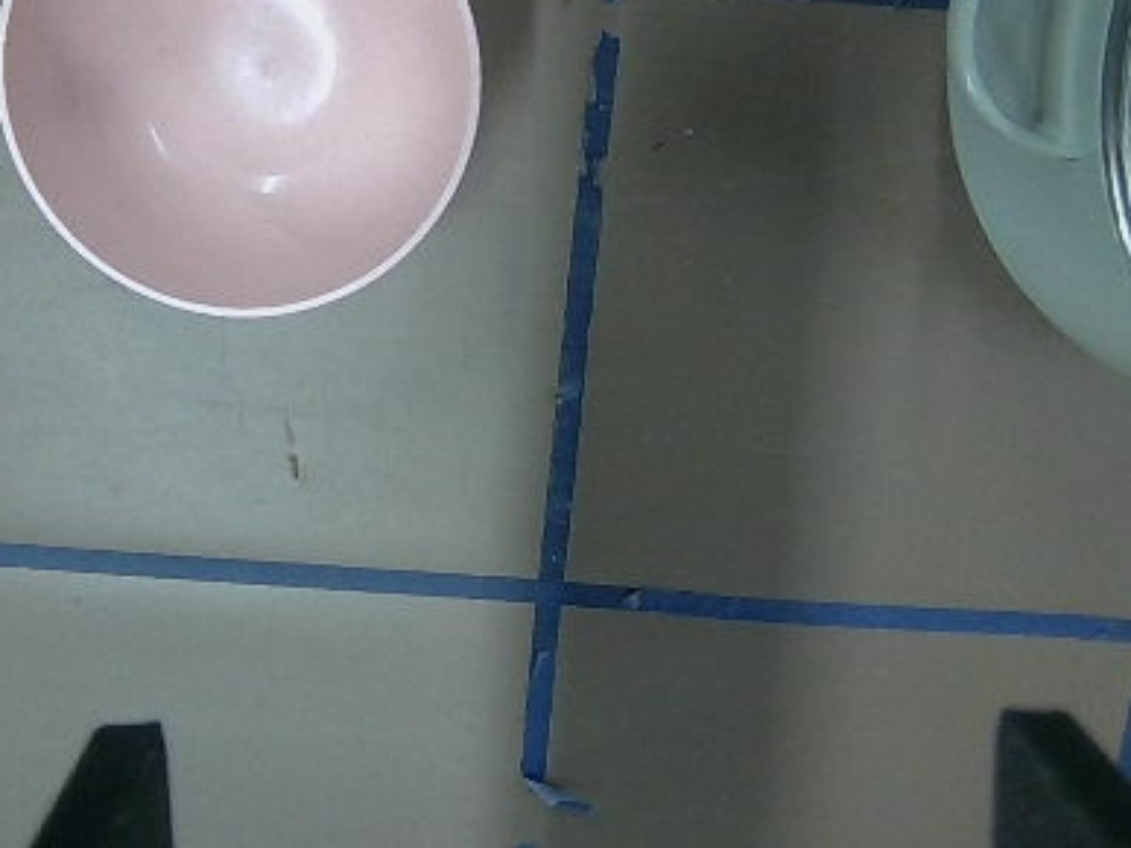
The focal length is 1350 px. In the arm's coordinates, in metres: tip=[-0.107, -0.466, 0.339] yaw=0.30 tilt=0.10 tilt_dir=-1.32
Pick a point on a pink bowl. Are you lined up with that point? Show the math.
Pink bowl: at (241, 42)
Going straight down, the gripper lands at: (504, 231)
Error right in the image: about -0.092 m
Error up in the image: about 0.069 m
Image right, in the arm's axes = (cos(yaw), sin(yaw)) = (cos(0.30), sin(0.30)) = (0.955, 0.296)
Image up, in the arm's axes = (-sin(yaw), cos(yaw)) = (-0.296, 0.955)
Move = error right * image right + error up * image up = -0.092 * (0.955, 0.296) + 0.069 * (-0.296, 0.955) = (-0.108, 0.039) m
Goal = tip + move = (-0.107, -0.466) + (-0.108, 0.039) = (-0.215, -0.427) m
Length of the move = sqrt((-0.108)^2 + 0.039^2) = 0.115 m
Lined up (within 0.02 m)? 0.115 >= 0.02, so no
